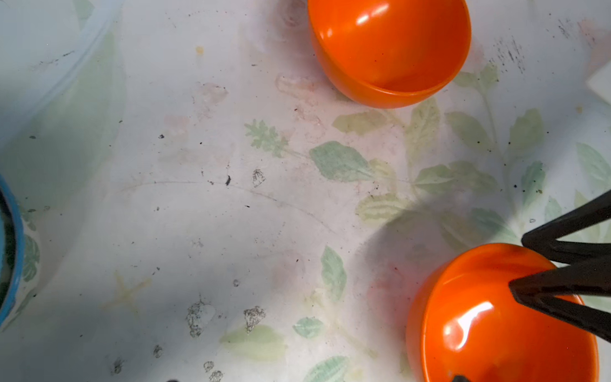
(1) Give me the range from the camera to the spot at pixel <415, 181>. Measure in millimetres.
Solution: 227 mm
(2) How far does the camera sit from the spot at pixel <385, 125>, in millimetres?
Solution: 236 mm
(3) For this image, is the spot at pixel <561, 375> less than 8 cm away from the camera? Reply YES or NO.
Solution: NO
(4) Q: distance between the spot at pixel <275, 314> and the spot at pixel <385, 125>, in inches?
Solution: 6.5 in
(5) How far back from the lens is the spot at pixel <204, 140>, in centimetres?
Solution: 21.3 cm
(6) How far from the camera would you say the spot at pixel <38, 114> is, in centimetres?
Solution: 20.1 cm
